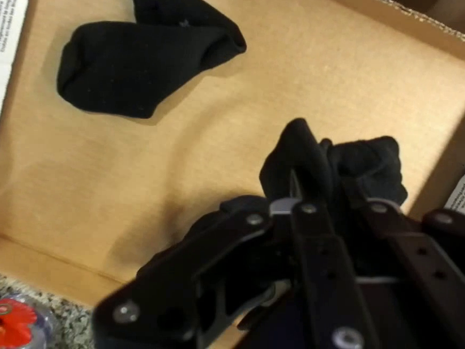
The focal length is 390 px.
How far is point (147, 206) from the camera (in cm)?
35.9
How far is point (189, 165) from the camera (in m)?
0.348
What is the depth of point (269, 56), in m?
0.321
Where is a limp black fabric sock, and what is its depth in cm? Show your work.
Location: (129, 61)
Endpoints: (67, 100), (206, 3)
Apparent size = √((206 − 67)² + (100 − 3)²) = 169 px
Physical size ≈ 13.9 cm
Depth = focal length × physical size ÷ apparent size = 390 × 13.9 ÷ 169 = 32.1 cm
